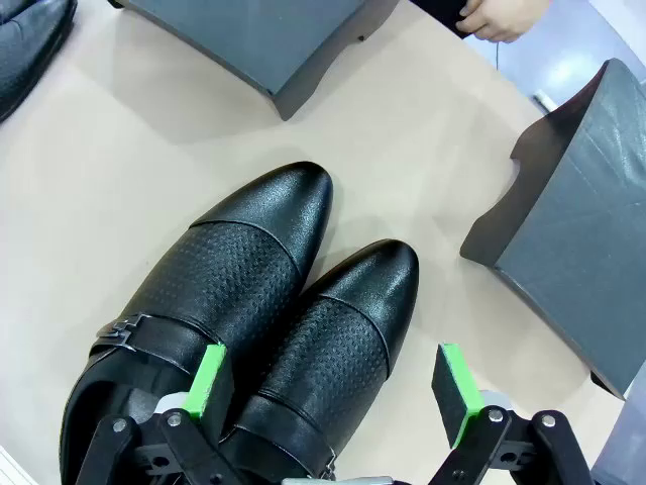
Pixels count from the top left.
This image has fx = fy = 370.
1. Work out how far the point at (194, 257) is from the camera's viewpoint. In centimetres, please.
20.0 centimetres
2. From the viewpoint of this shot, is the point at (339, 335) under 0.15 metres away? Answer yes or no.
no
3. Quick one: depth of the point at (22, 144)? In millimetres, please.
235 millimetres
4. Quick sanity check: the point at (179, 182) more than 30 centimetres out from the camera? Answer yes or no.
no
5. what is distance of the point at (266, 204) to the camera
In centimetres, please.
21.8 centimetres
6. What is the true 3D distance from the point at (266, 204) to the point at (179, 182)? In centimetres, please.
8.4 centimetres
